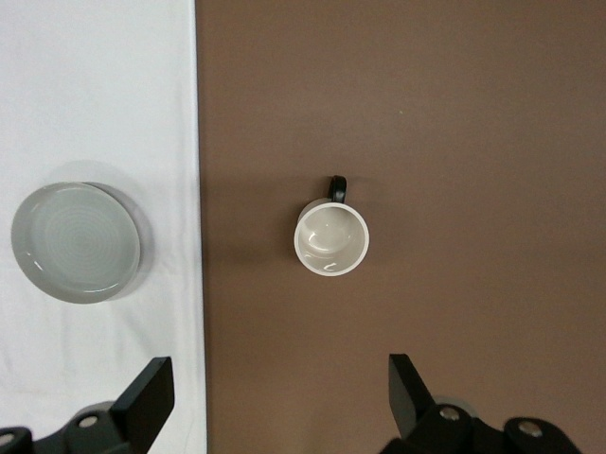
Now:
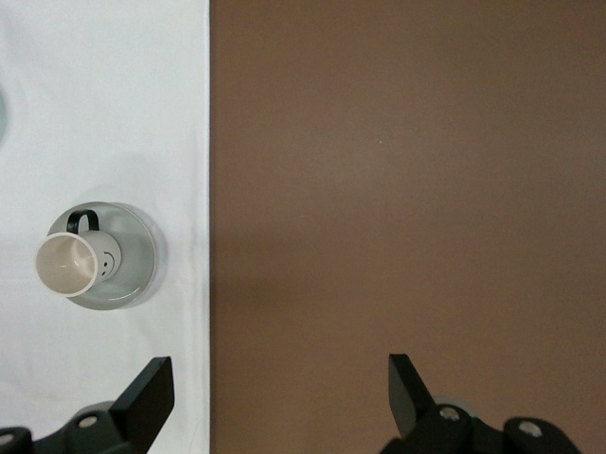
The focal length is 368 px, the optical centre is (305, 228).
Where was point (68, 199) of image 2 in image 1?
[35, 178]
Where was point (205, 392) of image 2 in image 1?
[201, 387]
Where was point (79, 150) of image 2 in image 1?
[42, 121]
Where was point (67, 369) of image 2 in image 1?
[50, 363]
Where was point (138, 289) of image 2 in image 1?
[122, 281]
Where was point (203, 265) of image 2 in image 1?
[193, 254]
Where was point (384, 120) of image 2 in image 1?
[406, 85]
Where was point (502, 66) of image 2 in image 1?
[554, 16]
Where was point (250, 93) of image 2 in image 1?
[244, 50]
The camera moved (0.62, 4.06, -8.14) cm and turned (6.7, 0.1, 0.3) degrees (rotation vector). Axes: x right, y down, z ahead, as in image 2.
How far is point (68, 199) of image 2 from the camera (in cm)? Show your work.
Same point in image 1: (35, 178)
Lens distortion: small
Corrected for the turn = (35, 178) rotated by (-6.7, -0.1, -0.3) degrees = (36, 223)
Parallax in x = 36 − 68 = -32 px
Pixels from centre = 36 − 305 = -269 px
Depth = (focal length × move right − pixels from centre × move ahead) / parallax = (368 × 0.62 − (-269) × (-8.14)) / (-32) = (228.16 − 2189.66) / (-32) = -1961.5 / (-32) = 61.3 cm
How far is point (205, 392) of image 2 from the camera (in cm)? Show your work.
Same point in image 1: (201, 387)
Lens distortion: small
Corrected for the turn = (201, 387) rotated by (-6.7, -0.1, -0.3) degrees = (195, 442)
Parallax in y = 442 − 392 = 50 px
Pixels from centre = 442 − 228 = 214 px
Depth = (focal length × move down − pixels from centre × move ahead) / parallax = (368 × 4.06 − 214 × (-8.14)) / 50 = (1494.08 − (-1741.96)) / 50 = 3236.04 / 50 = 64.7 cm
